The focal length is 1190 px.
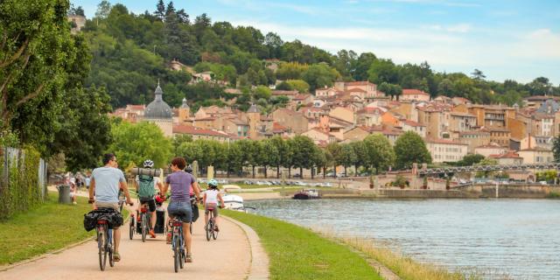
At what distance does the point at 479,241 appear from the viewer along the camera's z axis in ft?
164

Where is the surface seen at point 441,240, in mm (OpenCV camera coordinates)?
(6867, 4262, 50406)

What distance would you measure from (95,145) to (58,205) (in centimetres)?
1091

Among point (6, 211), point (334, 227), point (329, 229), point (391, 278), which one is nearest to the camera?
point (391, 278)

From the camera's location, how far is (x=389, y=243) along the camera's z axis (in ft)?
149

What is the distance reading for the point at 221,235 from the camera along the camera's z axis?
27.6 m

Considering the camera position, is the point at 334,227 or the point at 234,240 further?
the point at 334,227

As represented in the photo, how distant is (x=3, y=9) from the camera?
27094mm

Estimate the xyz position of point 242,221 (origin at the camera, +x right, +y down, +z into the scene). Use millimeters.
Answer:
(-1165, 2563, 37125)

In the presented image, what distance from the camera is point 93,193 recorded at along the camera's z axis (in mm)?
18062

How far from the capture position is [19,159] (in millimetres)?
31766

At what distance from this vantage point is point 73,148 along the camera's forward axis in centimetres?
4959

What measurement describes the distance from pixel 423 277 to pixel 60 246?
22.4 feet

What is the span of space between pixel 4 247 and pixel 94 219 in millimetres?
4616

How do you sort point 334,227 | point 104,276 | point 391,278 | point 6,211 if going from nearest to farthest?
point 104,276 → point 391,278 → point 6,211 → point 334,227

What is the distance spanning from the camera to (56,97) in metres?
35.1

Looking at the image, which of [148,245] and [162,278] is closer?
[162,278]

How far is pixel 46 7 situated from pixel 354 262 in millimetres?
10107

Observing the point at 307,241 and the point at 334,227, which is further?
the point at 334,227

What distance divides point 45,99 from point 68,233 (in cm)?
952

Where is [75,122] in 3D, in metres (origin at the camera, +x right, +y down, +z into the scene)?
(-7.97, -0.67, 46.25)

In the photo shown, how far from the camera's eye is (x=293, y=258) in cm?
2184

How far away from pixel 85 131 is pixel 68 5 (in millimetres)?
17402
